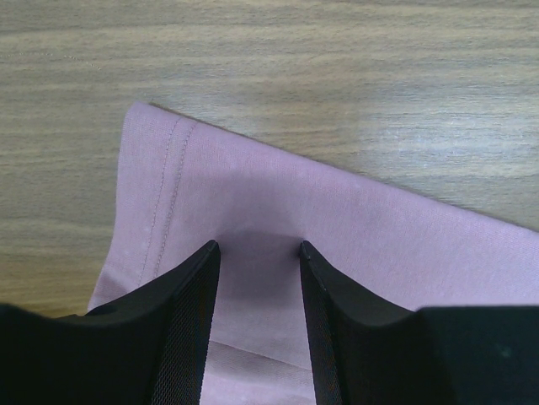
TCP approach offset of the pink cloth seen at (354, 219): 0.9 centimetres
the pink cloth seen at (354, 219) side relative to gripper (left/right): right
